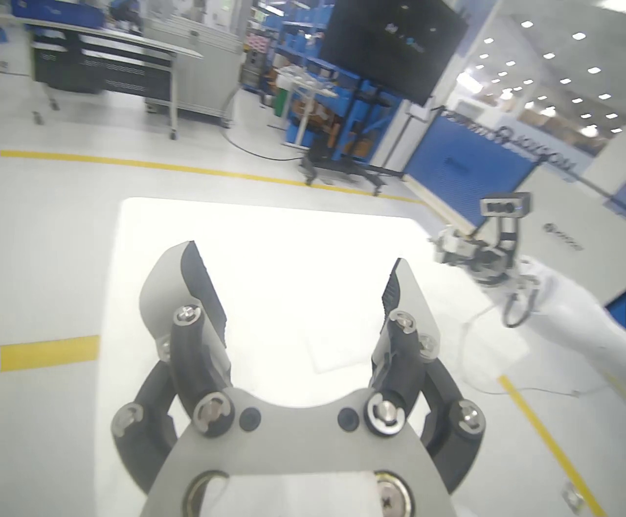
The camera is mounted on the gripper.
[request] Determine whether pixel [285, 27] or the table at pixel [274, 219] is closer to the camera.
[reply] That's the table at pixel [274, 219].
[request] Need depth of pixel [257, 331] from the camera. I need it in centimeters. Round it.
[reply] Somewhere near 40 cm.
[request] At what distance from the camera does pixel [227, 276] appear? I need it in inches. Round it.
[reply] The depth is 18 in.
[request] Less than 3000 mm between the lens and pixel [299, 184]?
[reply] yes
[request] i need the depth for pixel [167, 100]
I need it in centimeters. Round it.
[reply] It's about 209 cm away.
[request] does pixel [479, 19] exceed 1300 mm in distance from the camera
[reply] yes
